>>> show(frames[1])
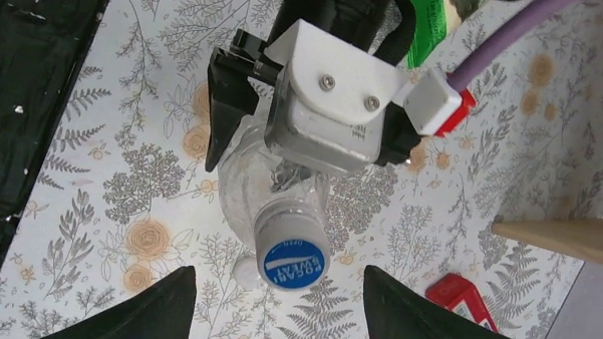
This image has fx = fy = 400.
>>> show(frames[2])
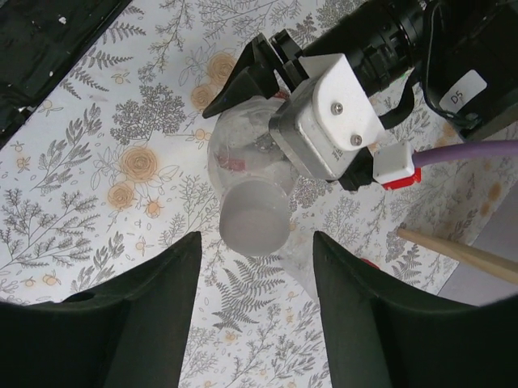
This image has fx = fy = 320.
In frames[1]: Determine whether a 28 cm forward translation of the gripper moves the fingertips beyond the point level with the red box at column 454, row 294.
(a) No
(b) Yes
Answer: (b)
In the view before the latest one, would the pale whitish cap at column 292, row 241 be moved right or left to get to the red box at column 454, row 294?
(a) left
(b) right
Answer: (b)
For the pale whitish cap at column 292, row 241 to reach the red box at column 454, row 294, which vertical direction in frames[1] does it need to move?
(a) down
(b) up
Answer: (a)
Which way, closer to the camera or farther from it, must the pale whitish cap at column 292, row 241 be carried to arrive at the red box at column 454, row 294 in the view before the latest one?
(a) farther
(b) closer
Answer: (a)
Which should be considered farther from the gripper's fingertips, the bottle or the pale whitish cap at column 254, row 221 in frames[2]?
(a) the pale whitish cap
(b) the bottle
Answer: (b)
